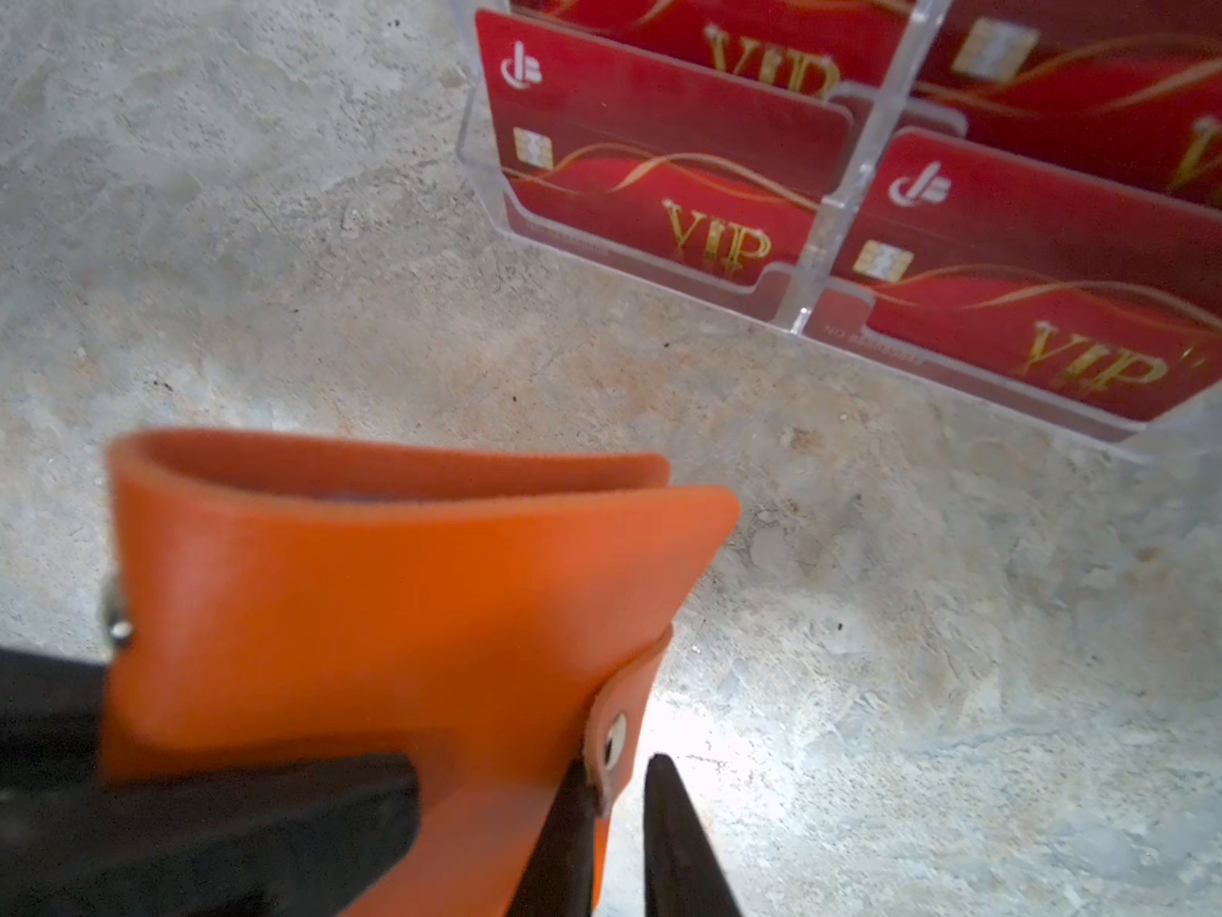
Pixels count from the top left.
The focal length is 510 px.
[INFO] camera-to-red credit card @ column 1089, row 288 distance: 4 inches
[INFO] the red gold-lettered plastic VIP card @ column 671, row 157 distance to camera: 5 inches
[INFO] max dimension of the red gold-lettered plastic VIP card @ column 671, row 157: 3 inches
